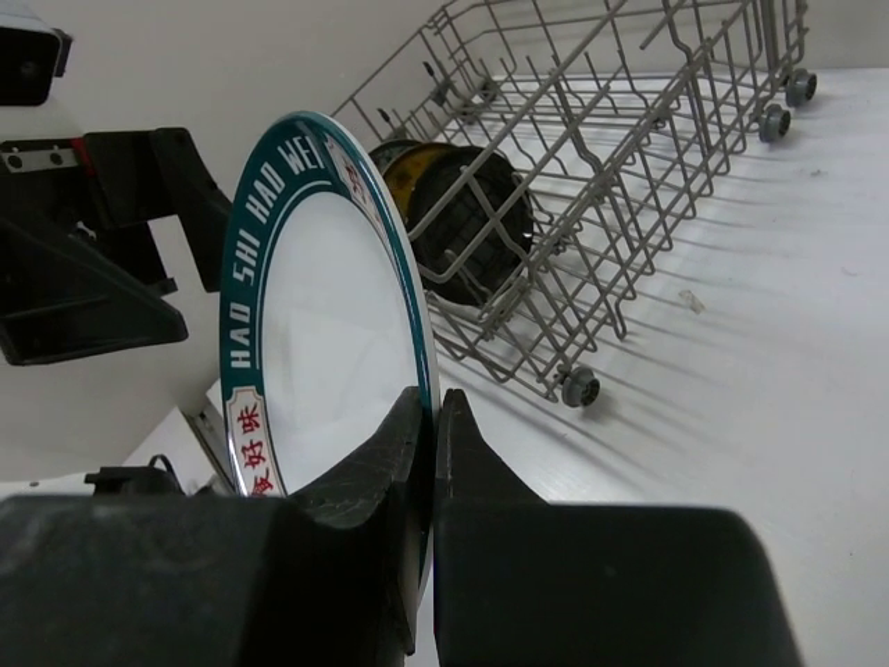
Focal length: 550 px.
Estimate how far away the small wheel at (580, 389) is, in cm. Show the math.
Real span: about 3.2 cm
Edges: (580, 367), (580, 406)
Apparent span = 406 - 367 = 39 px
Distance from the camera = focal length * real span / apparent span = 550 * 3.2 / 39 = 45.1 cm
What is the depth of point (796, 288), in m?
0.43
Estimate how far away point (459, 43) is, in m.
0.82
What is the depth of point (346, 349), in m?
0.22
